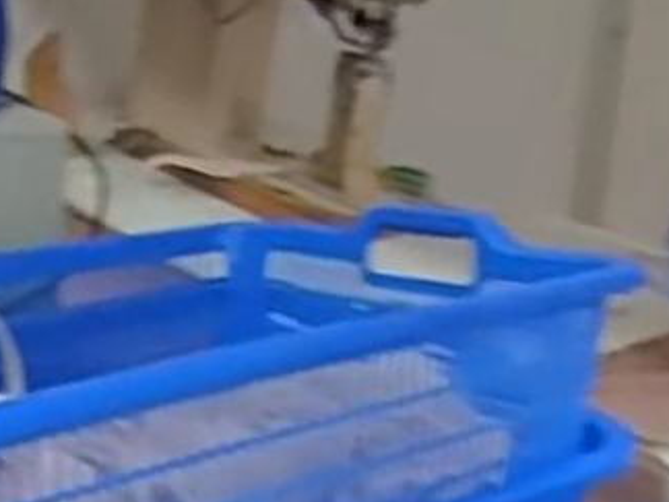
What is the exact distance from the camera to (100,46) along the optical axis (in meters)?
1.923

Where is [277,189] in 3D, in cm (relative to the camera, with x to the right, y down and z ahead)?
(-6.9, -7.4, 159.9)

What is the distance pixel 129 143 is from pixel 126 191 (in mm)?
138

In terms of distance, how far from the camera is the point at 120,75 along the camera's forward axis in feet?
6.387

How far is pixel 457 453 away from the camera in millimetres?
744

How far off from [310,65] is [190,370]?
1.254 metres

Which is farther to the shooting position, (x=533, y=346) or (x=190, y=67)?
(x=190, y=67)

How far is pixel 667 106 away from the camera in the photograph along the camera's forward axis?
8.521 feet

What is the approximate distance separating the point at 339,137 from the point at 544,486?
876mm

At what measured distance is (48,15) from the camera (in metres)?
1.839

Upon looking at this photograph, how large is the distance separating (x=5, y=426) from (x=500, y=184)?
220.3cm

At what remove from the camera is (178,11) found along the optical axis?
1.748 metres

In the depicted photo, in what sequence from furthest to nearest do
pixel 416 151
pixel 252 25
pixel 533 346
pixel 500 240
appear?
1. pixel 416 151
2. pixel 252 25
3. pixel 500 240
4. pixel 533 346

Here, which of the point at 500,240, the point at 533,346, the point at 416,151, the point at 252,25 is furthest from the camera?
the point at 416,151

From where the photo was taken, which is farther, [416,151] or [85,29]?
[416,151]

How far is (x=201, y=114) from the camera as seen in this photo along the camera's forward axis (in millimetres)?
1741

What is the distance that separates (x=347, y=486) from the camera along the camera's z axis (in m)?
0.720

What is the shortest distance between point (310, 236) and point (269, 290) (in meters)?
0.058

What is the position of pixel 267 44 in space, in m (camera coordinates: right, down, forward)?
(-0.089, -0.271, 1.755)

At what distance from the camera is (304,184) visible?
1.617 m

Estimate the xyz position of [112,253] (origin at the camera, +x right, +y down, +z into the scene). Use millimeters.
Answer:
(-167, 2, 987)

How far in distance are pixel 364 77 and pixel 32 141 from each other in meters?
0.686
